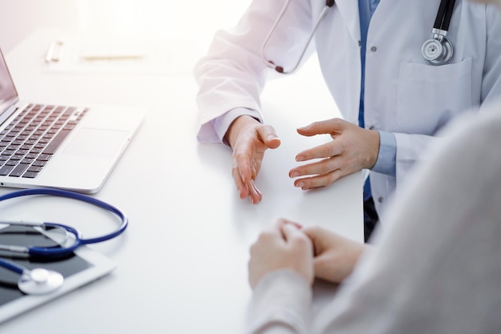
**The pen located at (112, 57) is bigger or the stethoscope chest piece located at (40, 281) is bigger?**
the pen

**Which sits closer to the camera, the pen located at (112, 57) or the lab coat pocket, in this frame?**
the lab coat pocket

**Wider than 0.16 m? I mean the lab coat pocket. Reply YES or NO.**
NO

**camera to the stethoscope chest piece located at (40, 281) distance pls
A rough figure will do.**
1.2 m

